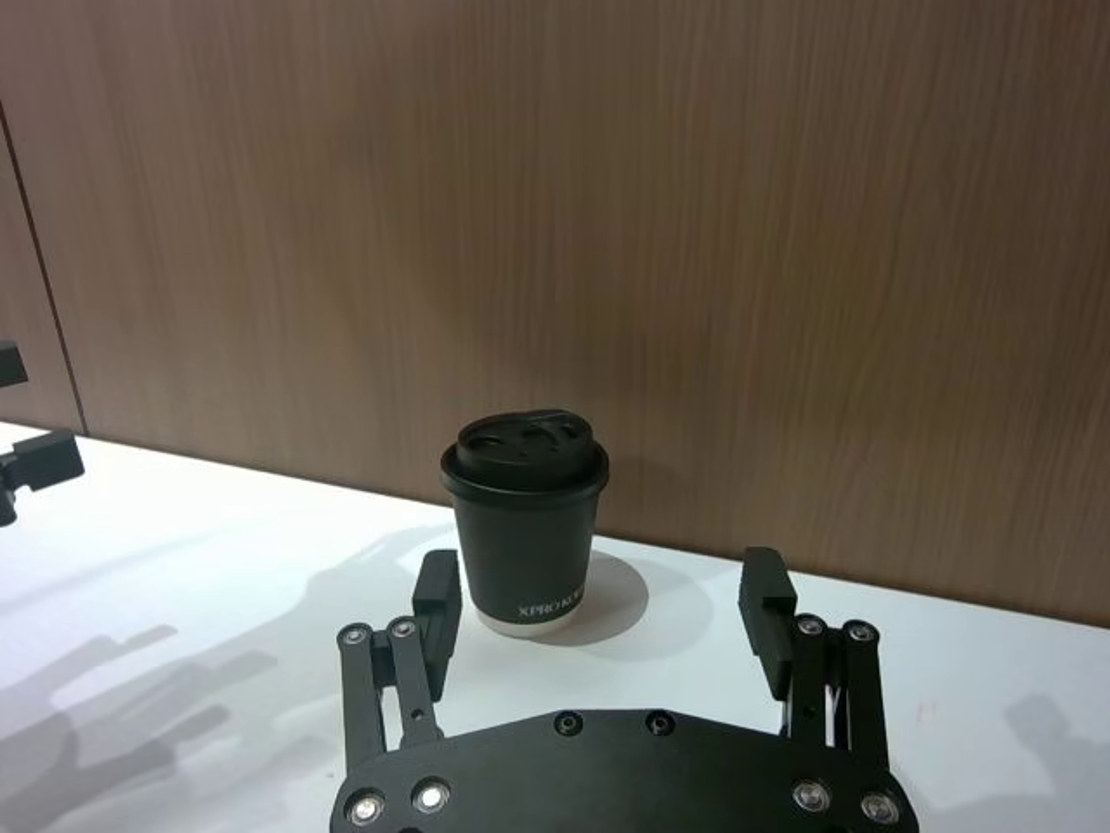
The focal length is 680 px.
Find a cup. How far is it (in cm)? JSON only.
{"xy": [526, 476], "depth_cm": 33.2}
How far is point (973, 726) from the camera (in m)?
0.323
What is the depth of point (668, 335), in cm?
41.3
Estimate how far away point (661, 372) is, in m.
0.422
